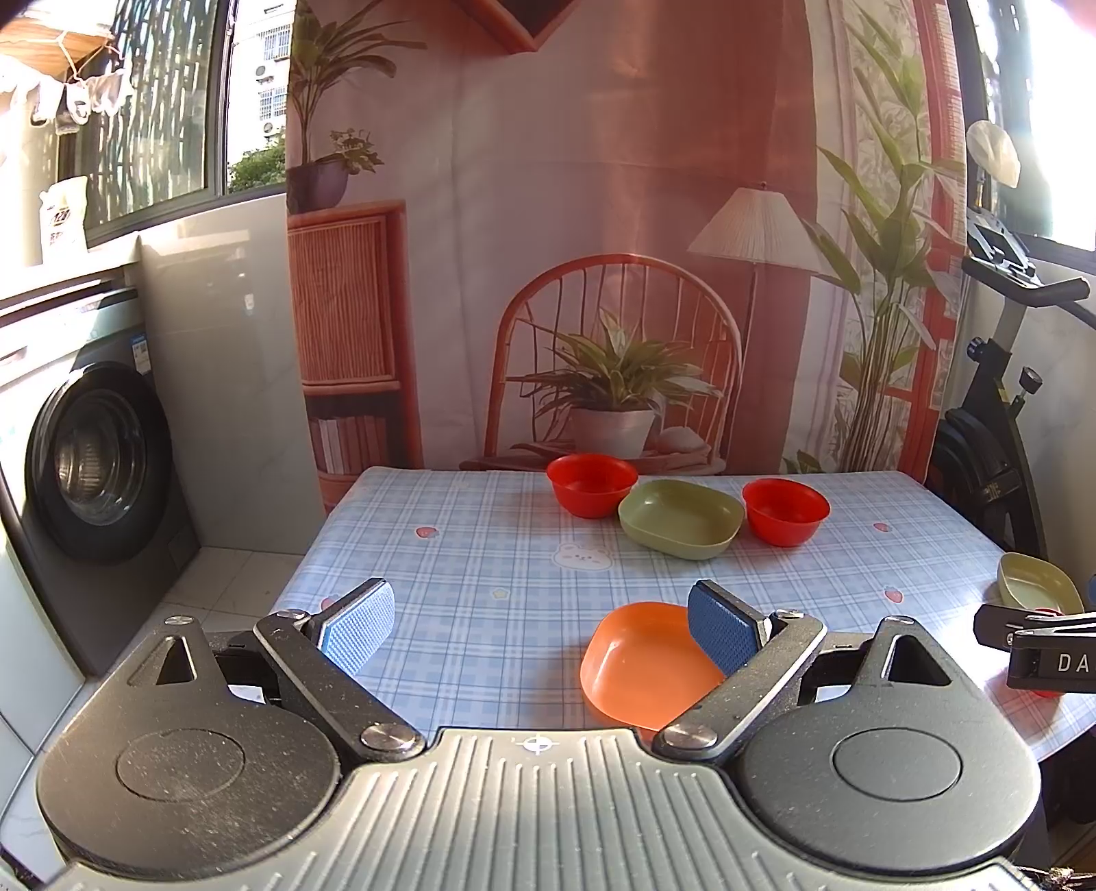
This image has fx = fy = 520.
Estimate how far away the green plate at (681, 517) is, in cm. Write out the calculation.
True span ≈ 13.9 cm
Edge pixels: (624, 499), (735, 536)
Span in the image = √((735 - 624)² + (536 - 499)²) = 117 px
Distance from the camera = focal length · true span / span in the image = 520 · 13.9 / 117 = 61.8 cm
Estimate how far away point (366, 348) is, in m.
0.742
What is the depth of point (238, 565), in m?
1.289
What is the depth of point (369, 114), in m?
0.585
